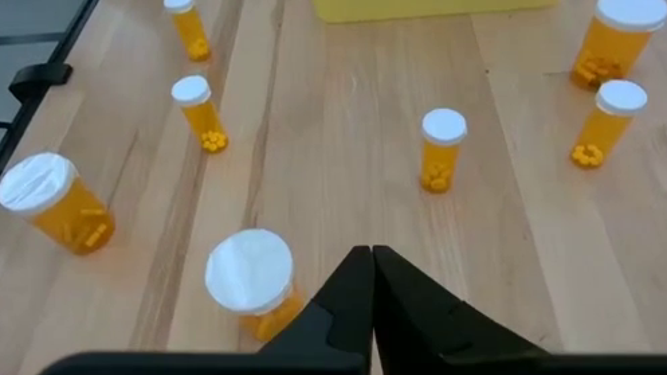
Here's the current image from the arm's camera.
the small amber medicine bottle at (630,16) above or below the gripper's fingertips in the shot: Above
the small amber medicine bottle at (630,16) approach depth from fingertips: 22.4 centimeters
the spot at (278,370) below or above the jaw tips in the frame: Below
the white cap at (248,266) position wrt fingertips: Left 5.0 centimeters, down 6.0 centimeters, forward 9.5 centimeters
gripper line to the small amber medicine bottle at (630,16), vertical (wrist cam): Up 6.1 centimeters
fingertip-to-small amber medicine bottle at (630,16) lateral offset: Right 19.8 centimeters
